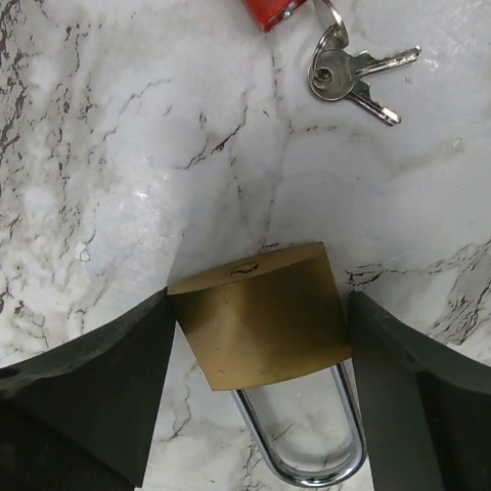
(1) If this photo were mirrored left-to-right, would the brass padlock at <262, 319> appear on the left or right of the silver key at <337, 74>?
[a] left
[b] right
Solution: [b]
(2) If the image were flipped only top to bottom, which side of the silver key at <337, 74> would the brass padlock be on, right or left?
[a] right
[b] left
Solution: [b]
(3) If a gradient fades the image to black at its top edge, which of the brass padlock or the silver key at <337, 74> would be dimmed more?
[a] the brass padlock
[b] the silver key
Solution: [b]
